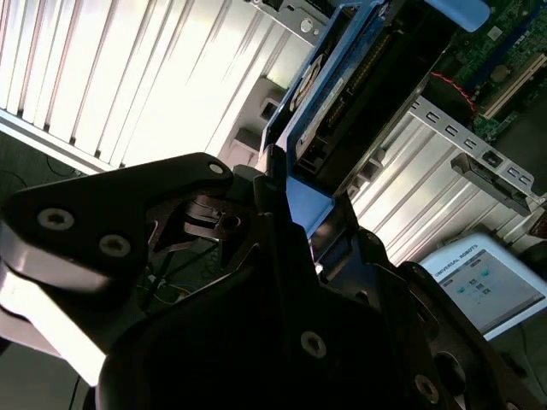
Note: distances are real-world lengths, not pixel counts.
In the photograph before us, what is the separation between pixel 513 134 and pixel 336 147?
398 mm

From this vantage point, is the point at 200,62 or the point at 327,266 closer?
the point at 327,266

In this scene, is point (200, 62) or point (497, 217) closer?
point (200, 62)

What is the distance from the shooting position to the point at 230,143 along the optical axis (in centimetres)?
48.8

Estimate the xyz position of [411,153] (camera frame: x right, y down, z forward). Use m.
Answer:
(0.200, -0.072, 0.485)

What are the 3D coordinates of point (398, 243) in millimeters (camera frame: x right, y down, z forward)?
(211, 67, 564)

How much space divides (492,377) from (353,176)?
88 mm

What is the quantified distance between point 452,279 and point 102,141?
59.6cm

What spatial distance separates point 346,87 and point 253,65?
33.2 cm

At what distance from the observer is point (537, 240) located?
54.3cm

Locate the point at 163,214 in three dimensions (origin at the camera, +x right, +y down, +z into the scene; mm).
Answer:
(-30, 3, 93)

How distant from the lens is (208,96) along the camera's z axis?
46.2 cm

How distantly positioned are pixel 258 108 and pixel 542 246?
50.8 cm

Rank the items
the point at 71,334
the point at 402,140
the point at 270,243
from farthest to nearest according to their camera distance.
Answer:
the point at 402,140, the point at 270,243, the point at 71,334

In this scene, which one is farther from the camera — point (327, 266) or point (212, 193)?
point (327, 266)

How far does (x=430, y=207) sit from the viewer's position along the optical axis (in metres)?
0.527

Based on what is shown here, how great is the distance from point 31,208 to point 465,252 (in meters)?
0.579

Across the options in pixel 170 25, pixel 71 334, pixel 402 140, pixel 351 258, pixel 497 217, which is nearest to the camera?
pixel 71 334

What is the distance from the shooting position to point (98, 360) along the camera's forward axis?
0.201 feet

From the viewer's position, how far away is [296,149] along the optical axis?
0.515 feet

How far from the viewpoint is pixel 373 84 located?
13.5cm

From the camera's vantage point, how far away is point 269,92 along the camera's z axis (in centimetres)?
44.7

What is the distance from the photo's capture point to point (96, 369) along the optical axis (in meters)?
0.063
